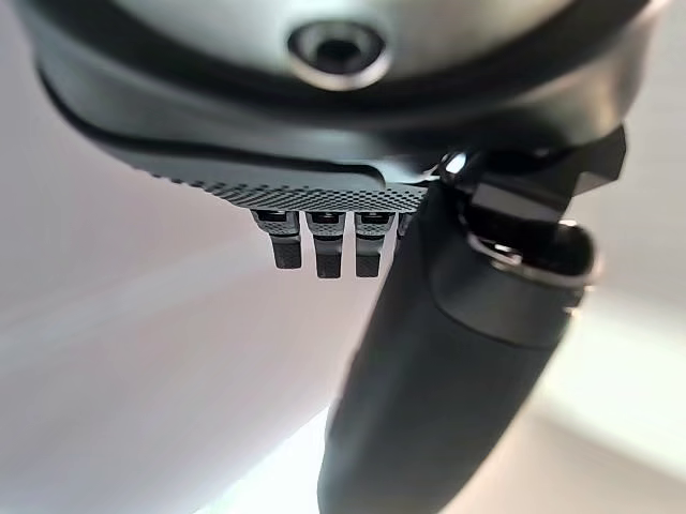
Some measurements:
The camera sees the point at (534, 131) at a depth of 0.054 metres.
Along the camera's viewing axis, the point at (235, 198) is 0.089 metres out.
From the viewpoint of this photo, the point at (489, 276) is 0.063 metres away.
